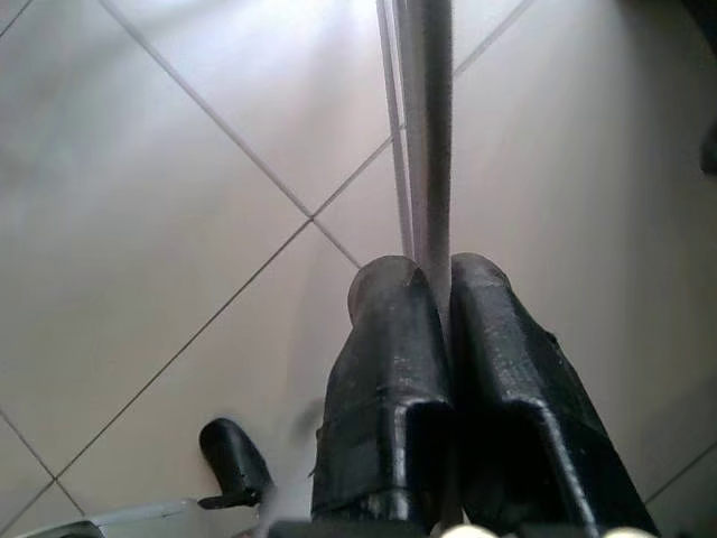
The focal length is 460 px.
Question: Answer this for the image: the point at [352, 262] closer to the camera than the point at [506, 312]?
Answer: no

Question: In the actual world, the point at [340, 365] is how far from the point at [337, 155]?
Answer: 55.2cm

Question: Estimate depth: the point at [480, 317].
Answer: 6.7cm

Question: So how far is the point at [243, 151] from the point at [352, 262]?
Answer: 20.9cm

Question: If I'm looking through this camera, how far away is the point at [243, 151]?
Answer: 60.7cm

